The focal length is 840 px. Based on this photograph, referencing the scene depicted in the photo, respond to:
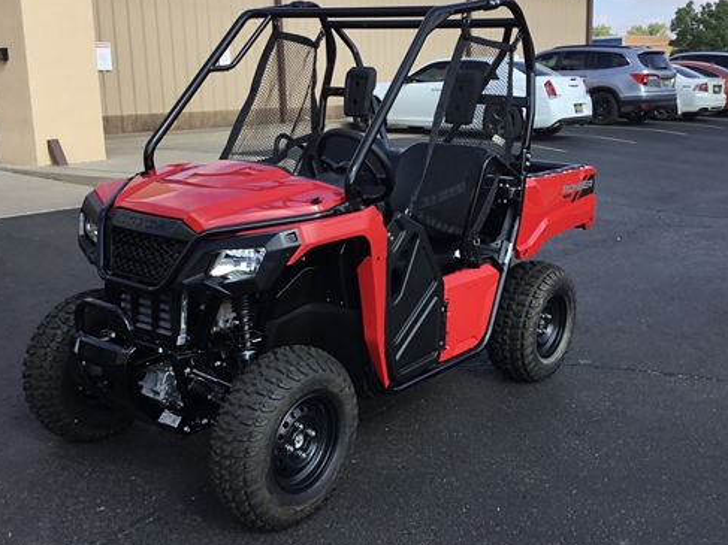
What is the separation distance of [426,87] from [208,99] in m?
4.22

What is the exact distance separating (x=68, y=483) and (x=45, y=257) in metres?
3.80

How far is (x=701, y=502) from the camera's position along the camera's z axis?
11.2 ft

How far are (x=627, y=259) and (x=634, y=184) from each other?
14.1ft

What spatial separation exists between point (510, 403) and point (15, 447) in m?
2.37

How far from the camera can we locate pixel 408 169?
4144 millimetres

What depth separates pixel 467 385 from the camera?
15.0ft

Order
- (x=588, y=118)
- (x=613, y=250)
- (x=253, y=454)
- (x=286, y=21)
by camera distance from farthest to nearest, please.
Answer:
(x=588, y=118)
(x=613, y=250)
(x=286, y=21)
(x=253, y=454)

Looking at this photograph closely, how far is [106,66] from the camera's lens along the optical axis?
14.3 meters

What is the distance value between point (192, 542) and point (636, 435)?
2.14 m

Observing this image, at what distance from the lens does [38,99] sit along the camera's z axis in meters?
10.6

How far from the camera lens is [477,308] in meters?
4.15

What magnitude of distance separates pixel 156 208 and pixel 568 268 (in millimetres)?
4685

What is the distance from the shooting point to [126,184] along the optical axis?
3430mm

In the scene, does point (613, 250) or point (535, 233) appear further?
point (613, 250)

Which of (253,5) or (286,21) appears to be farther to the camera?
(253,5)

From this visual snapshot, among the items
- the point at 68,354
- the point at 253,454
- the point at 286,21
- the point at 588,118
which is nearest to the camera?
the point at 253,454

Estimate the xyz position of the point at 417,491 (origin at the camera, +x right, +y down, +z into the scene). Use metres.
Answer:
(0.22, 0.89, 3.46)

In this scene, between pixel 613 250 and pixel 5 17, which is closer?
pixel 613 250

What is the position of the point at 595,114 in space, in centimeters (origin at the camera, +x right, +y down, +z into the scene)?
(518, -354, 1874)

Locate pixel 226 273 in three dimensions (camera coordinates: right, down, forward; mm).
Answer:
(-474, 5, 2919)

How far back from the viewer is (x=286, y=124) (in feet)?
14.2

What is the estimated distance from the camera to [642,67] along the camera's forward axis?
59.0 feet
